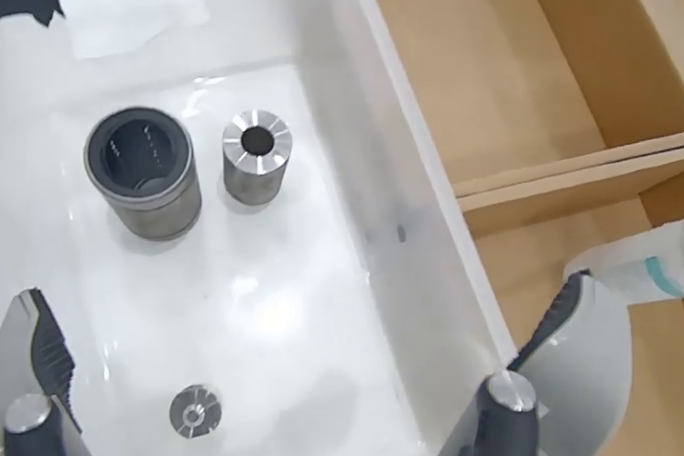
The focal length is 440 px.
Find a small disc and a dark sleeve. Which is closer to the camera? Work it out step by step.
Small disc: at (196, 413), depth ≈ 20.4 cm
Dark sleeve: at (141, 169), depth ≈ 24.6 cm
Comparison: 20.4 < 24.6
Closer to the camera: small disc
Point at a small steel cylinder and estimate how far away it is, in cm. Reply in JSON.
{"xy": [255, 155], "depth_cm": 25.2}
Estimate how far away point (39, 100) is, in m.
0.272
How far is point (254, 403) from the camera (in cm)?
25.7
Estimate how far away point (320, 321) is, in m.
0.271
